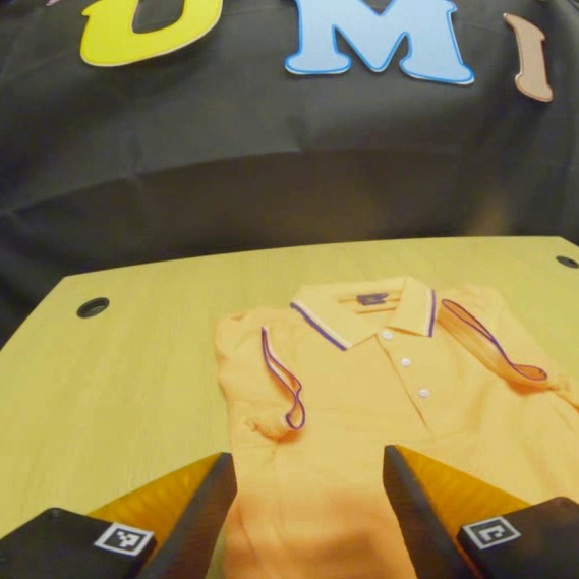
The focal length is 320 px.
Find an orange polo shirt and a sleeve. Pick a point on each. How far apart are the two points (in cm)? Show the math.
Orange polo shirt: at (389, 363), depth ≈ 29.6 cm
Sleeve: at (262, 386), depth ≈ 27.1 cm
Difference in the image plane ≈ 11.8 cm
Depth difference = 29.6 − 27.1 = 2.5 cm
Straight-line distance = √(difference in the image plane² + depth difference²) = √(11.8² + 2.5²) = 12.1 cm
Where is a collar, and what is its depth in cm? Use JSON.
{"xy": [321, 304], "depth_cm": 38.2}
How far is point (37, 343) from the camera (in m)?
0.34
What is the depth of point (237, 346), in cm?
32.2
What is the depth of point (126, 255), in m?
0.56
